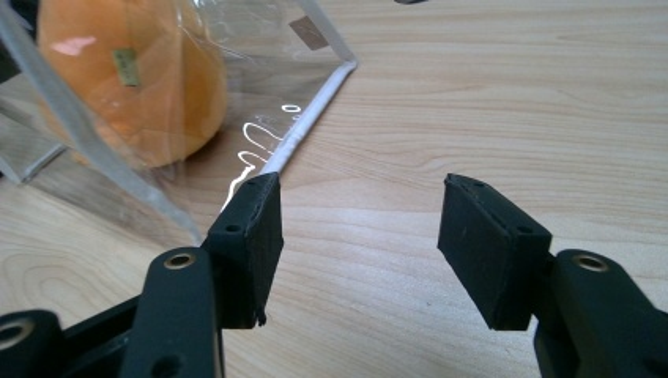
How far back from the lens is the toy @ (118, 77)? 18.0 cm.
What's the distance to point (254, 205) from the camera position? 8.4 cm.
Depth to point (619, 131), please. 18.1 cm.
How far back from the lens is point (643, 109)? 18.6 cm.
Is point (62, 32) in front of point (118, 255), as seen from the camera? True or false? True.
